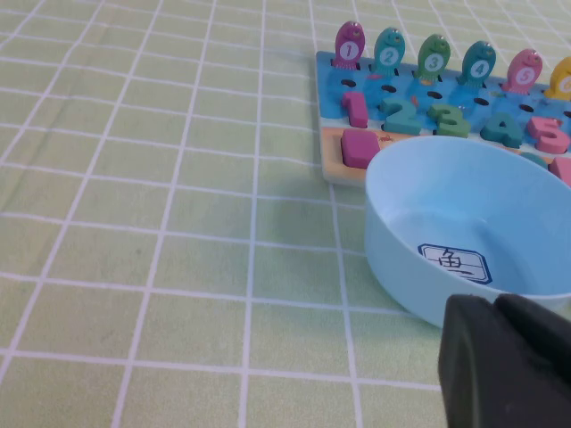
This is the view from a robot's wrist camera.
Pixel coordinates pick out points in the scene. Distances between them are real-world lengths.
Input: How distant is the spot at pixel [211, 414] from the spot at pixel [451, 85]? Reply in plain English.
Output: ~13.7 inches
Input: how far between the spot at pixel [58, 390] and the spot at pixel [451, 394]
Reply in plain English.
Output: I'd say 6.4 inches.
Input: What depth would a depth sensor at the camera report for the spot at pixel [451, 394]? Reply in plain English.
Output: Looks like 4.4 inches.
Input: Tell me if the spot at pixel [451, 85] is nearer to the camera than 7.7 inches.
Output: nope
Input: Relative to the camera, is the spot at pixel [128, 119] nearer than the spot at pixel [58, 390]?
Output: nope
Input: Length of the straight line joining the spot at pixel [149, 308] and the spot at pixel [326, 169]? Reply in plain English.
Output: ~5.8 inches
